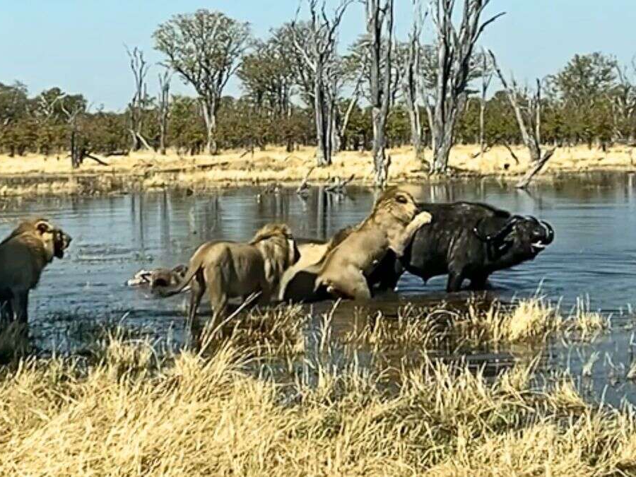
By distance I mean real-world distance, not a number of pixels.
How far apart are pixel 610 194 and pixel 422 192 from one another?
7.04 meters

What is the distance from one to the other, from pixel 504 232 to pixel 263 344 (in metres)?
5.74

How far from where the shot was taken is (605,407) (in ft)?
28.5

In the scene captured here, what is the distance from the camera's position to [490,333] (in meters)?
12.2

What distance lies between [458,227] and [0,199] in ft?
101

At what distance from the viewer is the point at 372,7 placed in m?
58.2

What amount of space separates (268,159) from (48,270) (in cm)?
5959

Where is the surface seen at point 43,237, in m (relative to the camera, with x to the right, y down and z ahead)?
(-3.00, -0.02, 13.13)

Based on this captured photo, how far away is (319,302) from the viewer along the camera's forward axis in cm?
1495

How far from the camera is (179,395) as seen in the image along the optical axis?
8151 mm

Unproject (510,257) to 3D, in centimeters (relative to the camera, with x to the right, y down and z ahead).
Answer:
(271, 27, 1675)

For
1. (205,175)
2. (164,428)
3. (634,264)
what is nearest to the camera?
(164,428)

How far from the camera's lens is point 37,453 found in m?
6.37

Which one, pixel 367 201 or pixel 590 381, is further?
pixel 367 201

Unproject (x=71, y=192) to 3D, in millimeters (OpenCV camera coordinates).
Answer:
(-10183, -1900, 49613)

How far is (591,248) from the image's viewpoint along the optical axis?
70.7 ft

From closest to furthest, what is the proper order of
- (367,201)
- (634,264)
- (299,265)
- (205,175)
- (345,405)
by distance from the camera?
(345,405)
(299,265)
(634,264)
(367,201)
(205,175)

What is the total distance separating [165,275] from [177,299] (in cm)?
115

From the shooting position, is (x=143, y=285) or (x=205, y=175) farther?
(x=205, y=175)

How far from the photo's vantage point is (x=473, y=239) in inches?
655

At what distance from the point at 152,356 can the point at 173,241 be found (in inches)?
570

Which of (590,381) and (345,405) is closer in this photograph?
(345,405)

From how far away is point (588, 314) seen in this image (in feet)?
42.9
